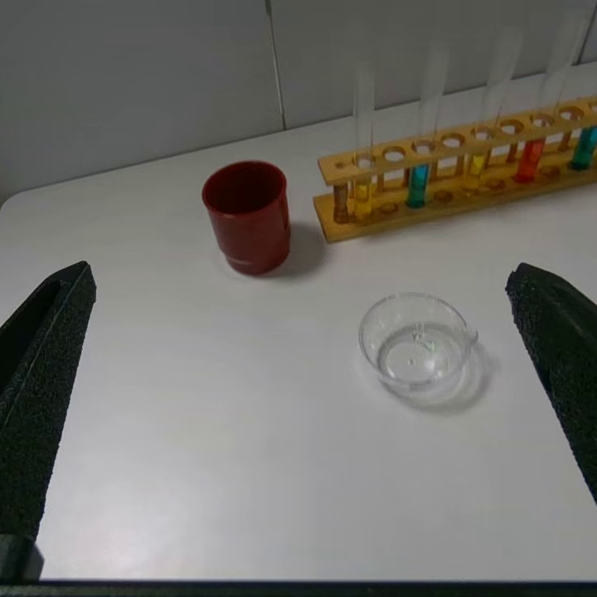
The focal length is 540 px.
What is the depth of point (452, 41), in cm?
65.0
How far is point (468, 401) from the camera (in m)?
0.433
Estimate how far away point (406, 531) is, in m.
0.382
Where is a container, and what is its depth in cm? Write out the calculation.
Position in the image: (416, 345)
Opposite edges: (362, 318), (467, 371)
Size in pixels = sqrt((467 - 362)^2 + (371 - 318)^2) = 118 px
Actual size: about 9.8 cm
Distance from the camera = focal length * actual size / size in pixels = 540 * 9.8 / 118 = 44.8 cm
